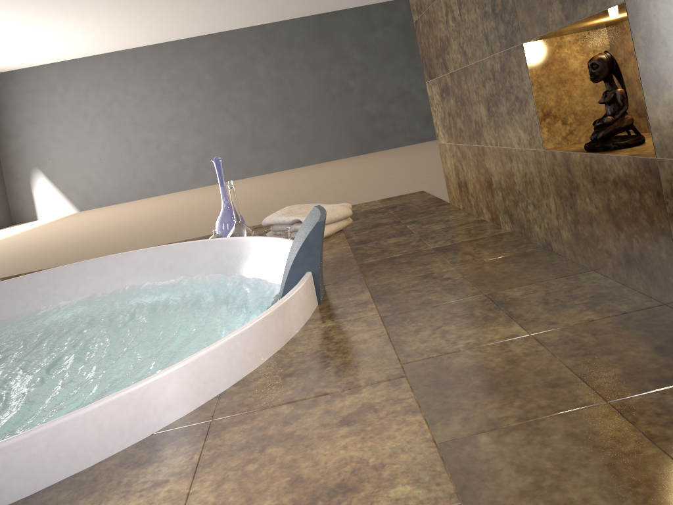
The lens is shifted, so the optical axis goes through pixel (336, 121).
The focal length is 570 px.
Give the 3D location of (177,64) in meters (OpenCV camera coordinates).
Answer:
(-2.67, -0.97, 9.51)

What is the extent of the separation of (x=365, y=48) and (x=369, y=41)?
137mm

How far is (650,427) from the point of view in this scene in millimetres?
901

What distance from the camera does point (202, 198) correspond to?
7.08 m

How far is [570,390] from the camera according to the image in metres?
1.05

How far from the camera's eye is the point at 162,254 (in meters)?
2.39

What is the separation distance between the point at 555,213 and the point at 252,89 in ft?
26.4

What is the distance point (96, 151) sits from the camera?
9.40m

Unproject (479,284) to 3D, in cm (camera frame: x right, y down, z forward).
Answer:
(44, 50, 175)

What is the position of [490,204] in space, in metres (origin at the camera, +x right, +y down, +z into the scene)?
(0.69, 0.37, 2.53)

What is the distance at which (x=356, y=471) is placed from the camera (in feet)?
2.40

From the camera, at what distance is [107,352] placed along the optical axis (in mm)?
1524

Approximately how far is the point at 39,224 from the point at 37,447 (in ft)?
27.7

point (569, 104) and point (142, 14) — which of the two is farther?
point (142, 14)

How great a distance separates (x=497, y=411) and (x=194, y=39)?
9121 mm

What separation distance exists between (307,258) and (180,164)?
8410mm

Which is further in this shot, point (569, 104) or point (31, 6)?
point (31, 6)

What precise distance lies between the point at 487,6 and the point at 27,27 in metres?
6.61

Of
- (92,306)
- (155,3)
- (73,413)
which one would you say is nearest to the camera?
(73,413)

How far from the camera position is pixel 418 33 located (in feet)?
10.7

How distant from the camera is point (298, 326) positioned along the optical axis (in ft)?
4.26

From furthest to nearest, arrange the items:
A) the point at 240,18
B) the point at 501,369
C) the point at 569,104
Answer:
the point at 240,18
the point at 569,104
the point at 501,369

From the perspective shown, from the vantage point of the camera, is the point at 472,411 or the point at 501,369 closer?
the point at 472,411
